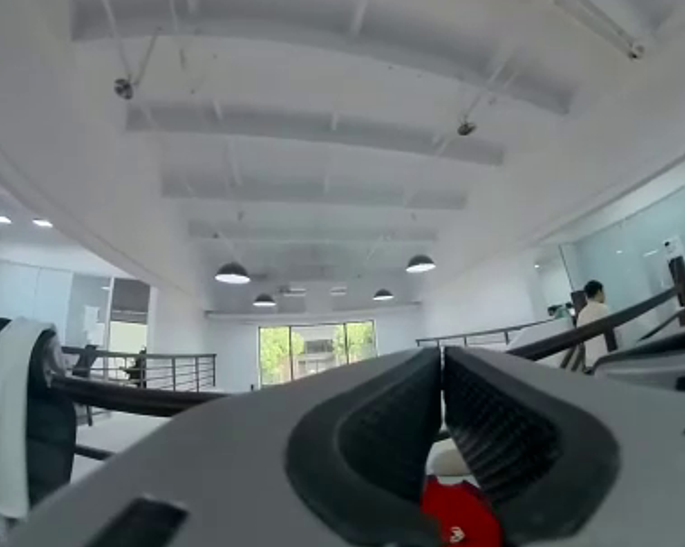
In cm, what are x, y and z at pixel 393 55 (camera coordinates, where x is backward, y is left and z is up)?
(-202.1, -34.8, 203.2)

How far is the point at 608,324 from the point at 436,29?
9.155 ft

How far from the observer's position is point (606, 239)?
3.430 meters

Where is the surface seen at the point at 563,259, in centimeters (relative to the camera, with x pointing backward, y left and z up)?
(-410.8, -413.0, 8.3)

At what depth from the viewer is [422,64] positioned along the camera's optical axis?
2058 mm

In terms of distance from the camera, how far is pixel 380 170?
4216mm

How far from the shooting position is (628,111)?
1474 millimetres

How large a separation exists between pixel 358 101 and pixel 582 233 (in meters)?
4.623

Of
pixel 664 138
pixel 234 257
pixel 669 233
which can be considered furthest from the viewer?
pixel 234 257

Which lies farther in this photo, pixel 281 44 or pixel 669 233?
pixel 669 233

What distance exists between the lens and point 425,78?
7.377 feet

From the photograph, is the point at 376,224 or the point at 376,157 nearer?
the point at 376,157

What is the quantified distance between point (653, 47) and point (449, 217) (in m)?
4.754

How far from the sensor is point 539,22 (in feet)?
4.497

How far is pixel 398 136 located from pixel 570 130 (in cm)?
242.0

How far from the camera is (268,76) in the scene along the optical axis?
2596 mm

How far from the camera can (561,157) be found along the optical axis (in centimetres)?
257.1

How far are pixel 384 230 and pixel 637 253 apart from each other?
5.022 meters

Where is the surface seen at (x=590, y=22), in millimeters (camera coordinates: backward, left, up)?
(-1028, -1997, 2137)

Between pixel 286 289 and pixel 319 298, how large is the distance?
0.892 meters

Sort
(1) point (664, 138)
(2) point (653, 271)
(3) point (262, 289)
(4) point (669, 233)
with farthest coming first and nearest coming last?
1. (3) point (262, 289)
2. (2) point (653, 271)
3. (4) point (669, 233)
4. (1) point (664, 138)

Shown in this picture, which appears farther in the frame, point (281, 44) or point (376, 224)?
point (376, 224)

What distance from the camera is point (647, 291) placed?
2.723m
